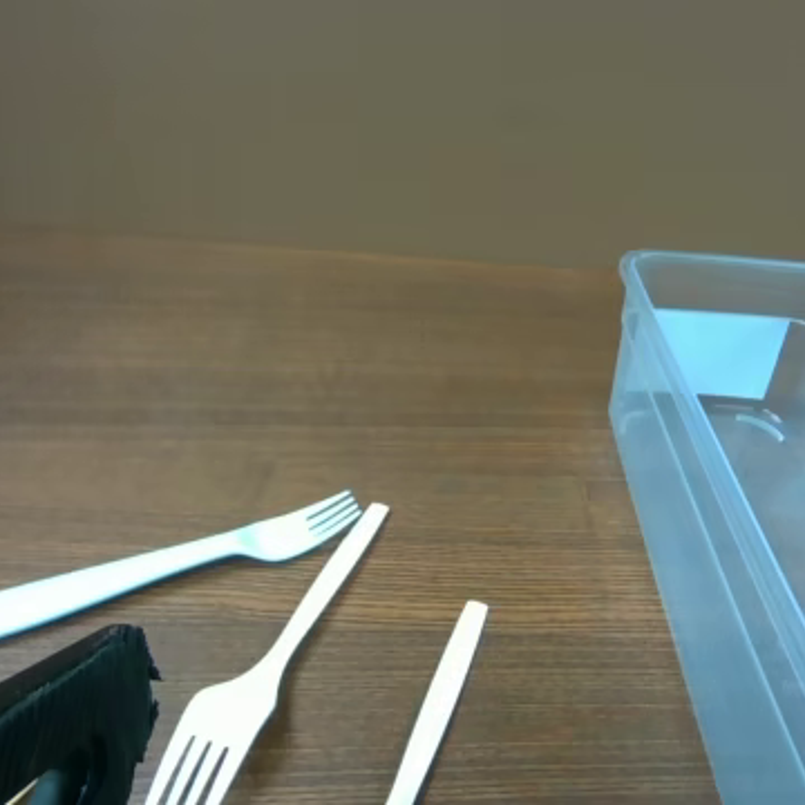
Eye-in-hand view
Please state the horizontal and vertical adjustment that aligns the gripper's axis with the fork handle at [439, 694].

left 0.023 m and down 0.147 m

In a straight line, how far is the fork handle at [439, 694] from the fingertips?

0.196 m

